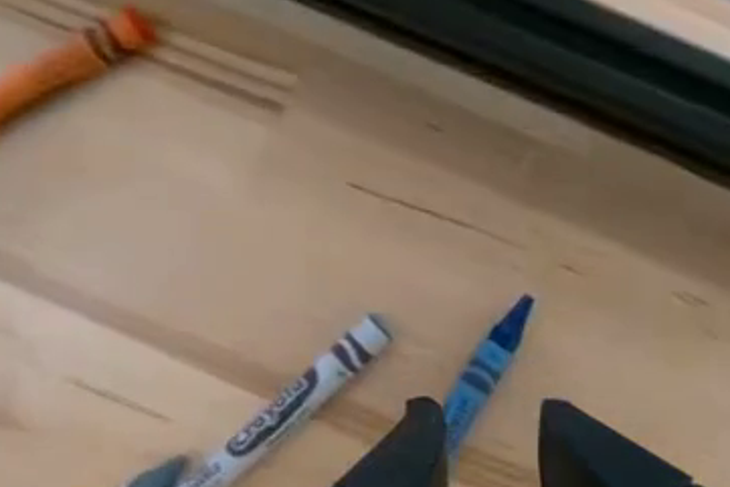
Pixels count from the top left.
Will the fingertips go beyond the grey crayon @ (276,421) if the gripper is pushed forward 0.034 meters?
Nope.
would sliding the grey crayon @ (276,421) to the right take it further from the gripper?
Nope.
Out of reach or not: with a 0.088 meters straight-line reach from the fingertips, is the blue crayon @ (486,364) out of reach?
Nope.
